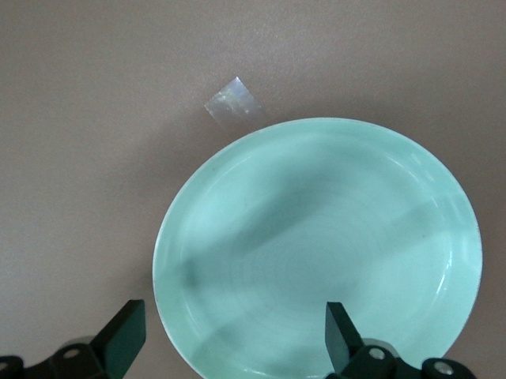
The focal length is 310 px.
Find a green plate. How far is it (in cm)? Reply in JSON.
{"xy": [316, 253], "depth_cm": 18.1}
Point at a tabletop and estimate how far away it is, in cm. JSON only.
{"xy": [96, 95], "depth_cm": 16.2}
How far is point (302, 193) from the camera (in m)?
0.172
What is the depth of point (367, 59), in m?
0.157
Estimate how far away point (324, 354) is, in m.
0.191
